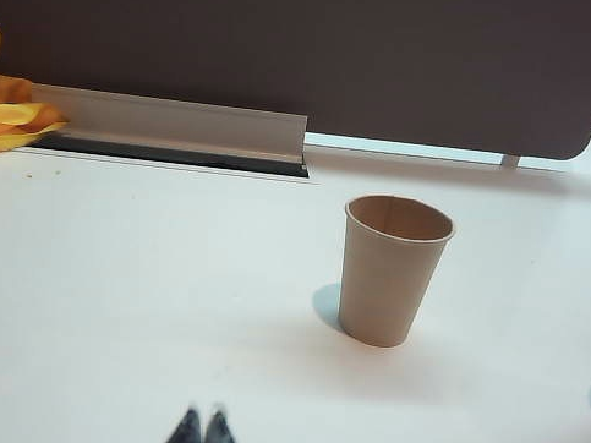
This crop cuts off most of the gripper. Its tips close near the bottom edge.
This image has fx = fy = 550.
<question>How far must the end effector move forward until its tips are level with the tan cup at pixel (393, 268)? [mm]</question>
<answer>235 millimetres</answer>
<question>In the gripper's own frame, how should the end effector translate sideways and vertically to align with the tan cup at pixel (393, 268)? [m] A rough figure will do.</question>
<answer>Right: 0.10 metres, down: 0.13 metres</answer>
